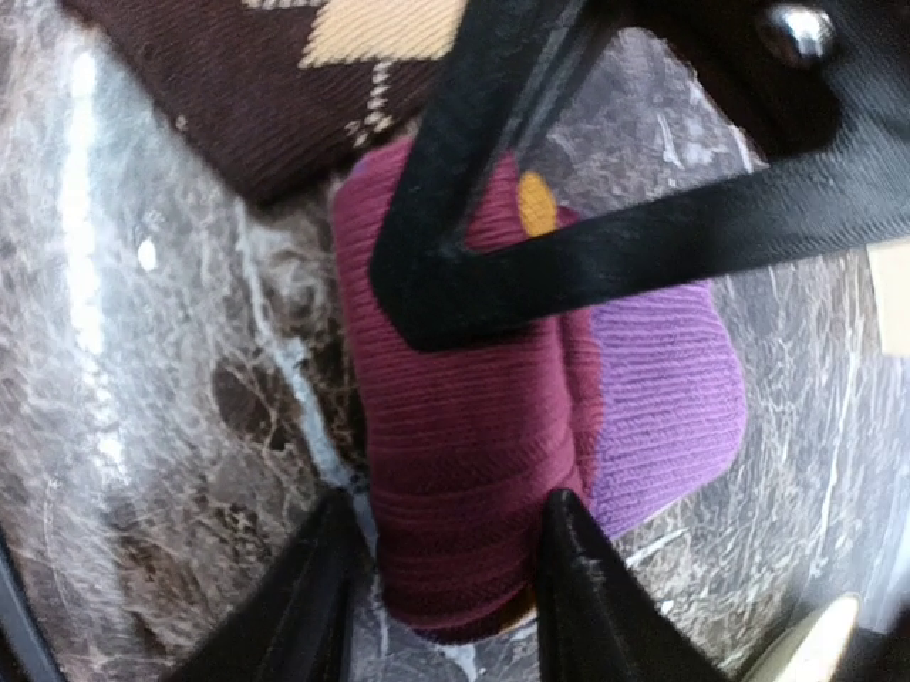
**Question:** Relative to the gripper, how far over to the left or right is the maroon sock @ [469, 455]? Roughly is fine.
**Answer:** I'd say 3 mm right.

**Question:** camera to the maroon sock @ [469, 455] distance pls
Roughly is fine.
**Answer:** 74 mm from the camera.

